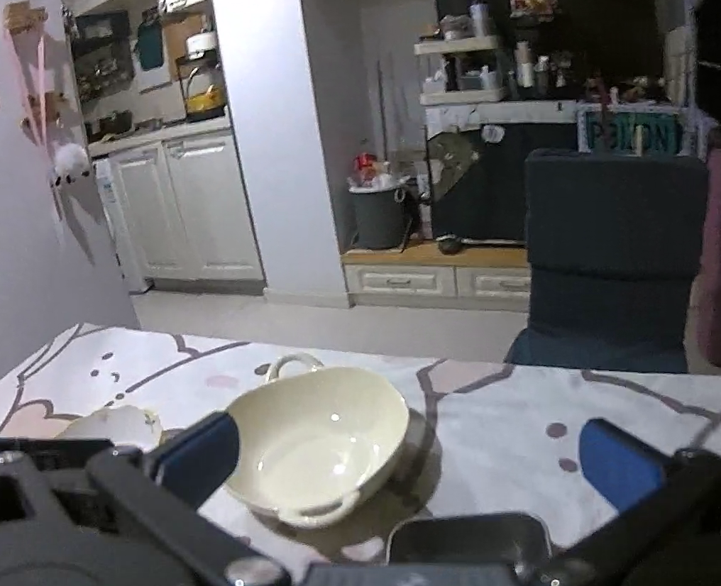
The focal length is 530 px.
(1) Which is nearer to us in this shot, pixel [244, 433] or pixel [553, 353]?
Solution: pixel [244, 433]
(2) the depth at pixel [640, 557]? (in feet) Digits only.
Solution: 0.2
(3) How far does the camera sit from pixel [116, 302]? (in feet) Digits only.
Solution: 4.2
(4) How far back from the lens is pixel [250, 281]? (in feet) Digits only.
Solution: 8.6
